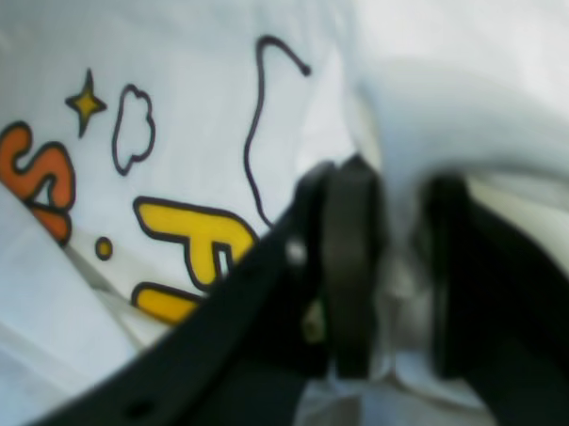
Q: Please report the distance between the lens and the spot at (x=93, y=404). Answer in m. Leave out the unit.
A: 0.064
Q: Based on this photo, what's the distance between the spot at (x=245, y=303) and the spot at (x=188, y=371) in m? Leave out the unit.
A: 0.016
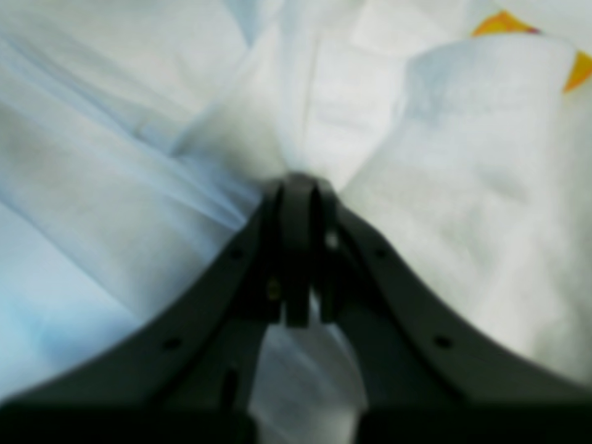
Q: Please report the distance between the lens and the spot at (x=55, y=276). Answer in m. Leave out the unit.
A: 0.143
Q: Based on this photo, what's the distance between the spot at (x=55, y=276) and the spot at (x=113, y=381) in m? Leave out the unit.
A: 0.117
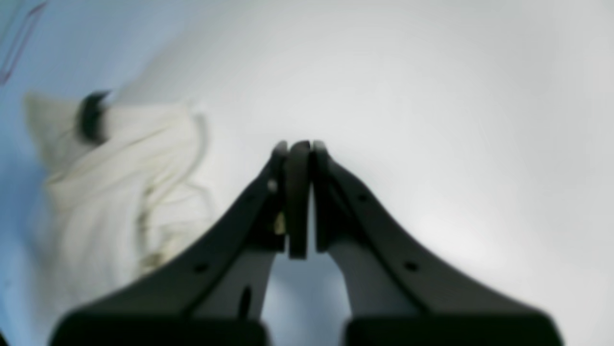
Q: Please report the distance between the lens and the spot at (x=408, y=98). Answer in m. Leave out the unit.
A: 0.218
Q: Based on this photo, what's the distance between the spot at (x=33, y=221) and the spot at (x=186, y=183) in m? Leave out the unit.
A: 0.269
